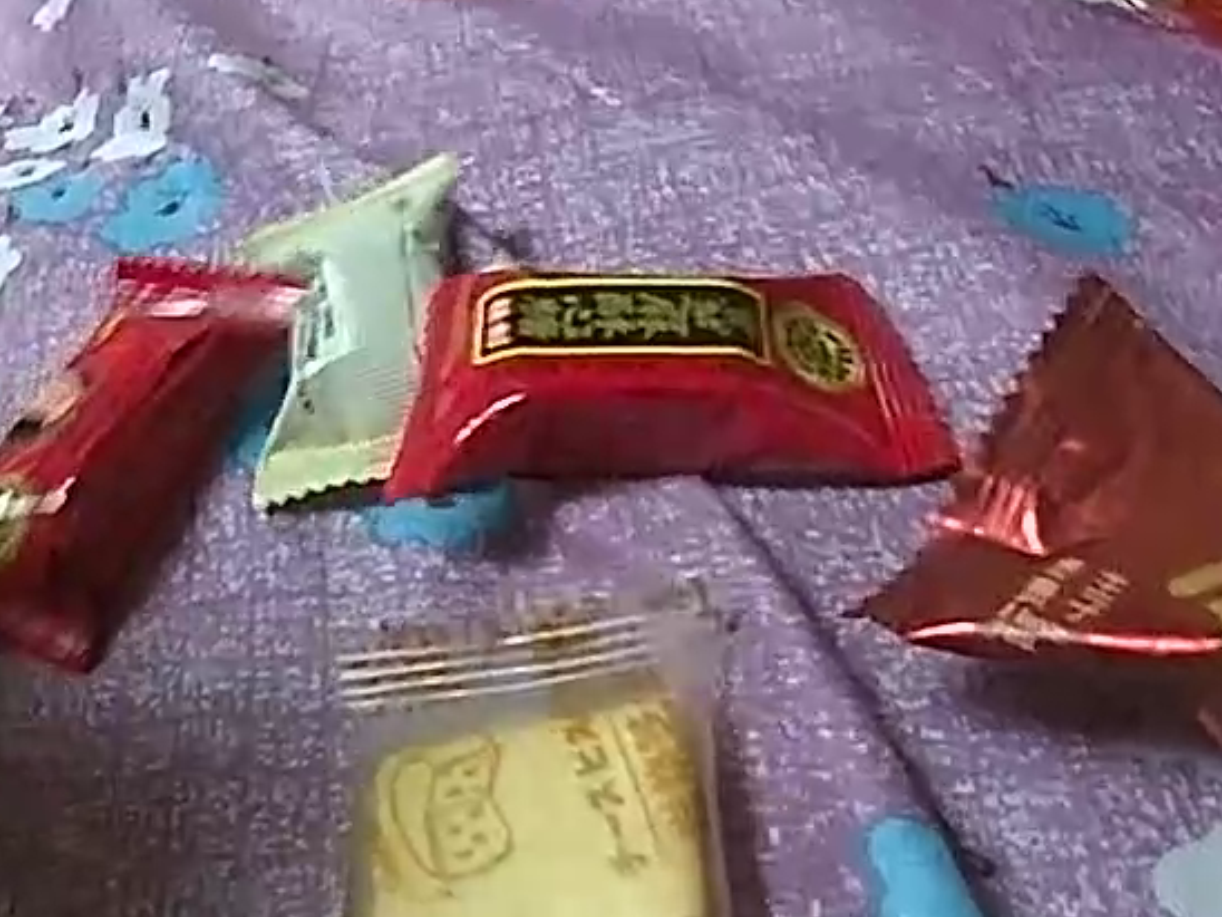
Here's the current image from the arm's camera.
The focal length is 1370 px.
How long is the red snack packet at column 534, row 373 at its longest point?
Roughly 6.3 centimeters
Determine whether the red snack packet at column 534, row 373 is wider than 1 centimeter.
Yes
